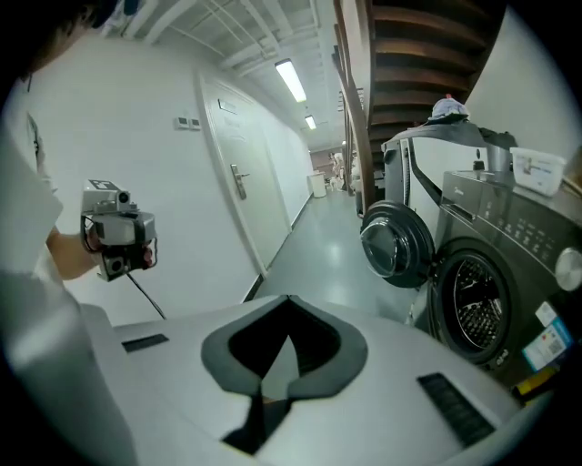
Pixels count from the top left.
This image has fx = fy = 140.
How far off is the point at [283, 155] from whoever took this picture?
The camera is 239.4 cm from the point at [283, 155].
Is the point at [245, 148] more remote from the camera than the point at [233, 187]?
Yes
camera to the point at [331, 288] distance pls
Depth: 104.8 cm.
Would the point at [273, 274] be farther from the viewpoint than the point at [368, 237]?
Yes
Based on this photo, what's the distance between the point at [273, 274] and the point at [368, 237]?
About 103.7 cm.
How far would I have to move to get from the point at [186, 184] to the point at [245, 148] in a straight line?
Roughly 86.2 cm in a straight line.
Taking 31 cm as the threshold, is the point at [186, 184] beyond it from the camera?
Yes
